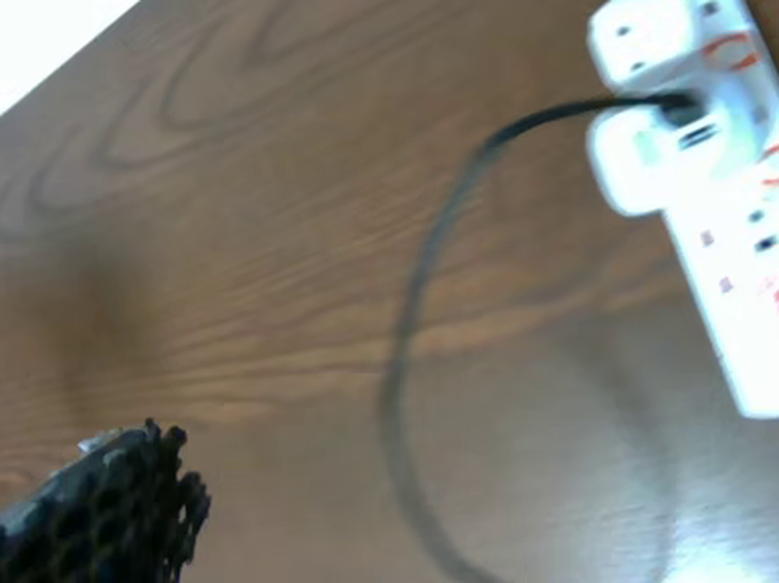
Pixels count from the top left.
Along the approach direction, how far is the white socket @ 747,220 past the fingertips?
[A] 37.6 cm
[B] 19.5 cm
B
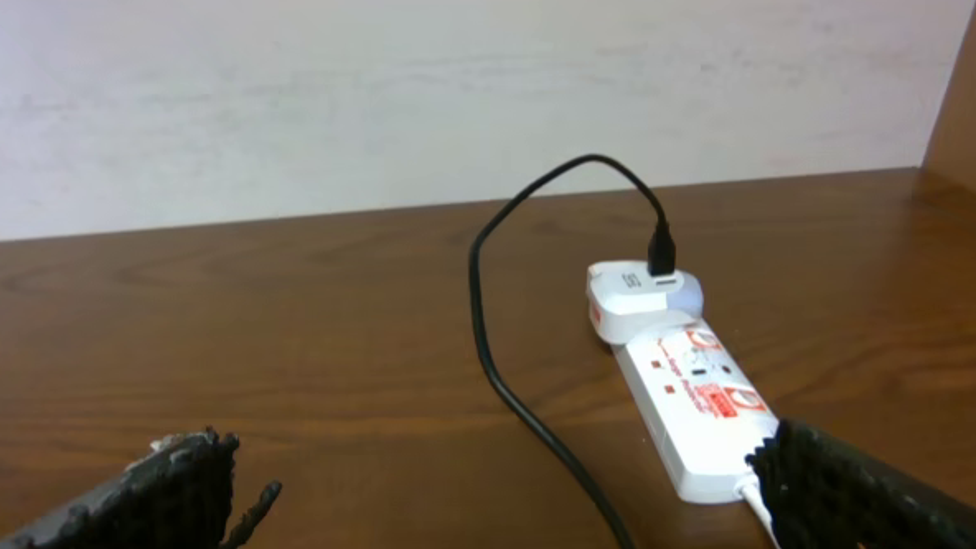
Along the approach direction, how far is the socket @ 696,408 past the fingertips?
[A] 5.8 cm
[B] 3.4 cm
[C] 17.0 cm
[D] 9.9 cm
C
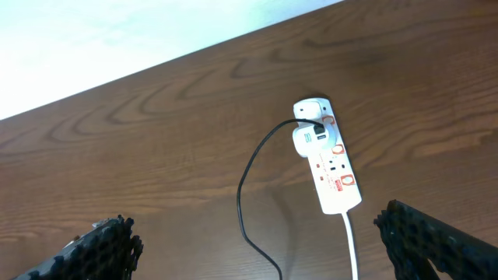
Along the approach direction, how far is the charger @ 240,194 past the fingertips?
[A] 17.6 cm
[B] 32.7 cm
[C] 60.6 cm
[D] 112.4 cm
B
